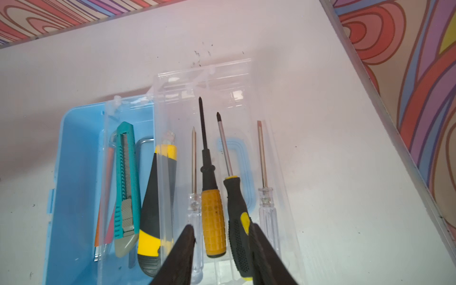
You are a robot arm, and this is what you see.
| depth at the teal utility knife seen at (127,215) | 0.19 m. |
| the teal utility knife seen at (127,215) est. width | 0.03 m. |
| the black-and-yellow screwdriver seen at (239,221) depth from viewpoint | 0.14 m. |
